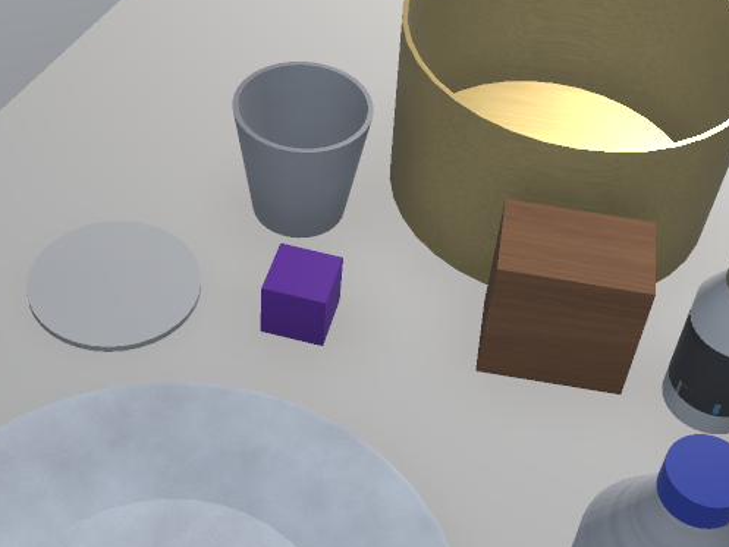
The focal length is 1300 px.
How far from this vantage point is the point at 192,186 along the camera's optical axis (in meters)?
0.766

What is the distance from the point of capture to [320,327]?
68.0 cm

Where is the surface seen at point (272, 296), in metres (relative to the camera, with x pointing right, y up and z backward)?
(-0.048, -0.012, -0.672)

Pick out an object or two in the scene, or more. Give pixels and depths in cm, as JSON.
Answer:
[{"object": "pot", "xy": [605, 82], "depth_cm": 83.9}, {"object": "block", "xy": [566, 296], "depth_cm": 63.5}]

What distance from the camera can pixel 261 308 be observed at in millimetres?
680

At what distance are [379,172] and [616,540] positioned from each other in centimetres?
37.2

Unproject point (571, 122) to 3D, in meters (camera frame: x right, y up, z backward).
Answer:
(0.132, 0.097, -0.826)

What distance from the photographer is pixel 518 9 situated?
0.809m

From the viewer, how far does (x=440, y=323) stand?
0.707 m

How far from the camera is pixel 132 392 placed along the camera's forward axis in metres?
0.635

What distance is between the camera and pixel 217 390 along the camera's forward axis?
0.639m

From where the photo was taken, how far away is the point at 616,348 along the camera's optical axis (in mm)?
656
